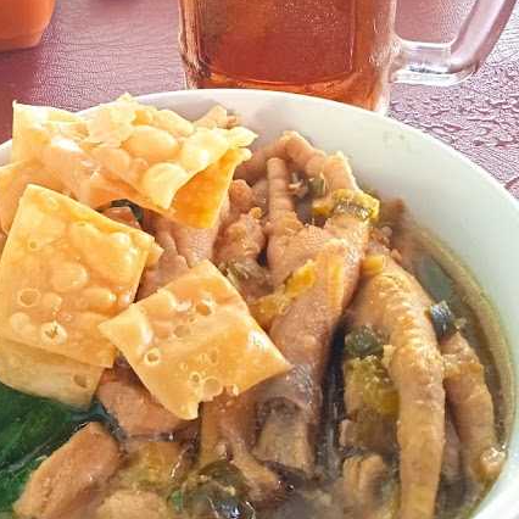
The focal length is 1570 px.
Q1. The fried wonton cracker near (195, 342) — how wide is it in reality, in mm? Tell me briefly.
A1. Best guess: 45 mm.

